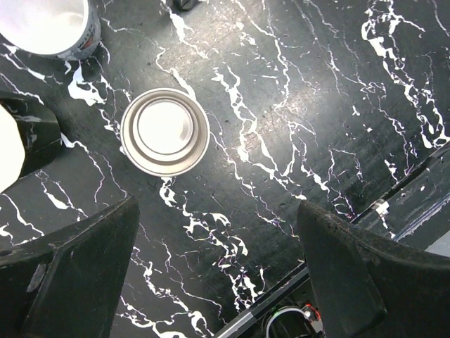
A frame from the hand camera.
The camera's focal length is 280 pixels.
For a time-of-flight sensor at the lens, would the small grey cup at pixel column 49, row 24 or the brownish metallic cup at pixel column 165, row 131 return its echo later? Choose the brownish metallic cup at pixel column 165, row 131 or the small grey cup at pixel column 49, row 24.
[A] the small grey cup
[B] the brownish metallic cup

B

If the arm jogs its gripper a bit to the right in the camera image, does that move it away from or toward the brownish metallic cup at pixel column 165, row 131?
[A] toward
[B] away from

B

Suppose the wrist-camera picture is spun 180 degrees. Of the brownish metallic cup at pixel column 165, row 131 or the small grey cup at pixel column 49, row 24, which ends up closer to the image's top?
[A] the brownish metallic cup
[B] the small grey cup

A

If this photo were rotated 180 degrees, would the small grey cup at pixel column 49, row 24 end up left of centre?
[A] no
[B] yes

A

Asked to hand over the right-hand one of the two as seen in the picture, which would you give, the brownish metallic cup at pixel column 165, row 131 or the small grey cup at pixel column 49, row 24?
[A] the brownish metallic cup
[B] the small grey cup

A

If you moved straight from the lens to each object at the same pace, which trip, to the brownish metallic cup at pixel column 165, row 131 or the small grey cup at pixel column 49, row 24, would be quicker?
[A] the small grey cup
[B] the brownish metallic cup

A

